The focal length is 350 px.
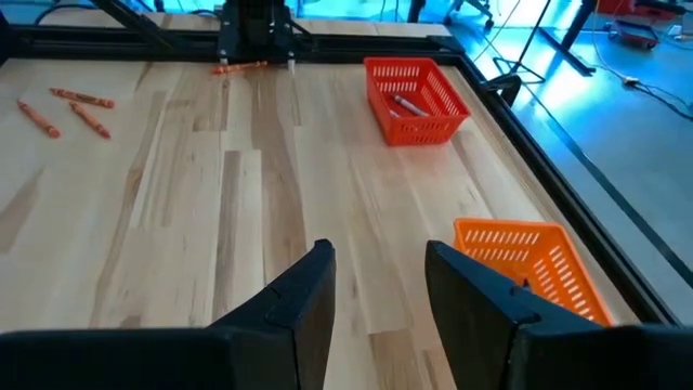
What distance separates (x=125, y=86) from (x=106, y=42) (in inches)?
4.60

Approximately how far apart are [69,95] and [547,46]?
11.480 ft

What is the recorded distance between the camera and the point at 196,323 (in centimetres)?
29.7

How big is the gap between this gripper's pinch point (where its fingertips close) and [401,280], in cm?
25.1

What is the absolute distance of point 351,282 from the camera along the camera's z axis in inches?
13.38

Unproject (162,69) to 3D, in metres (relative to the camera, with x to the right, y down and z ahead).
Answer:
(-0.297, -0.194, 0.541)

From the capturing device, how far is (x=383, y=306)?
32.8 cm

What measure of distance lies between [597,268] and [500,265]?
0.390 ft

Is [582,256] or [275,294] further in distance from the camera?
[582,256]

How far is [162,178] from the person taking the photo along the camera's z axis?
1.307ft

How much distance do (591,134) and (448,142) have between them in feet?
7.198

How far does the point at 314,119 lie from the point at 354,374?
0.339m

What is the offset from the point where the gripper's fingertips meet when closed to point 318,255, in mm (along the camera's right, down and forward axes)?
(-20, -3, -18)

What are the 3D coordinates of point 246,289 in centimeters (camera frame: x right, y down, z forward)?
(-9.9, 8.8, 32.2)

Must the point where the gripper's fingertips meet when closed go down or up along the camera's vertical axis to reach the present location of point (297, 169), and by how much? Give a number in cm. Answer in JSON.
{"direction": "up", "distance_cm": 4.9}

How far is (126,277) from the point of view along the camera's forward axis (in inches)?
12.40

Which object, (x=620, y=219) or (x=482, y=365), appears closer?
(x=482, y=365)

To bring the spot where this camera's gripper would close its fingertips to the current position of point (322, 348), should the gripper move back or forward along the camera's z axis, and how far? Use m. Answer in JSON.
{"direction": "back", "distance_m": 0.031}

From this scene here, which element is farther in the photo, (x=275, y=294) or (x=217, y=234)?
(x=217, y=234)

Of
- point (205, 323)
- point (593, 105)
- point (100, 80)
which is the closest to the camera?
point (205, 323)

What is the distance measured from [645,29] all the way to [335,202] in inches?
165.04

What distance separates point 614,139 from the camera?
2187 millimetres

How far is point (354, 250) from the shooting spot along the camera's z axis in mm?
365

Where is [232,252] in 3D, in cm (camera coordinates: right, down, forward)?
(-12.0, 5.8, 34.6)

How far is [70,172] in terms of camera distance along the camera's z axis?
1.268 ft

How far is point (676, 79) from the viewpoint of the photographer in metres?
2.822

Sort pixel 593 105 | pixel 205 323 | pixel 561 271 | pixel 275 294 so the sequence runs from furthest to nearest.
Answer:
pixel 593 105
pixel 561 271
pixel 205 323
pixel 275 294
